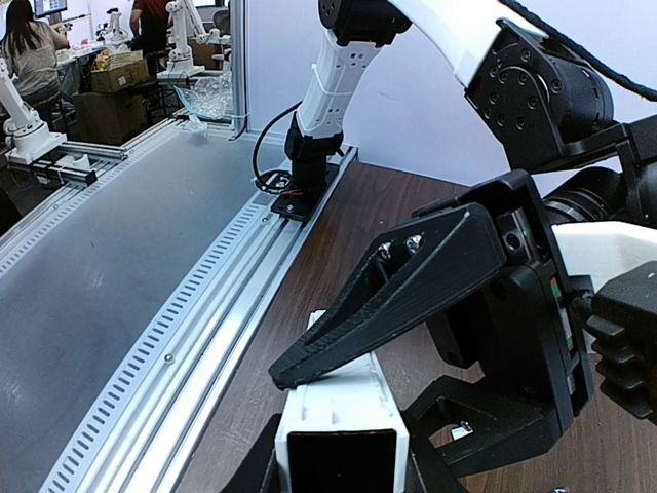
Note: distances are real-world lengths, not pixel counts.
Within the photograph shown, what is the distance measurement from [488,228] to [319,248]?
434mm

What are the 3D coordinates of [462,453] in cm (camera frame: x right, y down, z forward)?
(4.3, 7.0, 9.7)

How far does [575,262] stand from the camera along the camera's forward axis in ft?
0.353

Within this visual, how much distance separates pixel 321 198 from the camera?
621 millimetres

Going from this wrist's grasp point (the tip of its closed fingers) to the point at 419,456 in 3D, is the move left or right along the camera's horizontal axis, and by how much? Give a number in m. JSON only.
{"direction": "right", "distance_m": 0.018}

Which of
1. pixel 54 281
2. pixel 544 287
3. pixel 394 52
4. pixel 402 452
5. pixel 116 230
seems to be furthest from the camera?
pixel 394 52

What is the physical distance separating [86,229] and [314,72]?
466 millimetres

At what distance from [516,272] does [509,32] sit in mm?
134

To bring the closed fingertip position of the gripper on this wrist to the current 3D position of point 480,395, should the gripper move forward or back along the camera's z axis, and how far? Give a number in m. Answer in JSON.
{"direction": "forward", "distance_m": 0.032}

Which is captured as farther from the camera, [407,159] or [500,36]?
[407,159]

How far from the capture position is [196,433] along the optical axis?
0.293 m

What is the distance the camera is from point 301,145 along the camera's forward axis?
529mm

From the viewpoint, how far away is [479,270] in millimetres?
92

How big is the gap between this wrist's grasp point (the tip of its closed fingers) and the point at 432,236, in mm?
64

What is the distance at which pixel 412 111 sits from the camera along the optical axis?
2.306 ft

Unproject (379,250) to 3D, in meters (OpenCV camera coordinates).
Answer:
(0.018, 0.002, 0.133)

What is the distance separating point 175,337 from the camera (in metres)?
0.375

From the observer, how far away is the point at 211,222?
546 millimetres

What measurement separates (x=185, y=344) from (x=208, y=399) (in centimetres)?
7.7

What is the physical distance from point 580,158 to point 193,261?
471 mm

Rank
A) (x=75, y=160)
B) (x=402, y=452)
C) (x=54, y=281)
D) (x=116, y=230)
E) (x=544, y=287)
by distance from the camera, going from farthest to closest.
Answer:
1. (x=75, y=160)
2. (x=116, y=230)
3. (x=54, y=281)
4. (x=544, y=287)
5. (x=402, y=452)

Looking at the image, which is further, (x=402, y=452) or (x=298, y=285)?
(x=298, y=285)

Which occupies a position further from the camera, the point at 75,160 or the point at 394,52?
the point at 75,160

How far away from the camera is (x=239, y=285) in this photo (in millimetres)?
449

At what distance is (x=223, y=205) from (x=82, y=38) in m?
3.675

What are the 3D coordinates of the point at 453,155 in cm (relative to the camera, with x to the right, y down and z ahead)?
(26.6, -19.7, 72.6)

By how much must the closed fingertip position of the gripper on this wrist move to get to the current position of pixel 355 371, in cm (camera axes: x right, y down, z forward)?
(0.5, -1.6, 0.8)
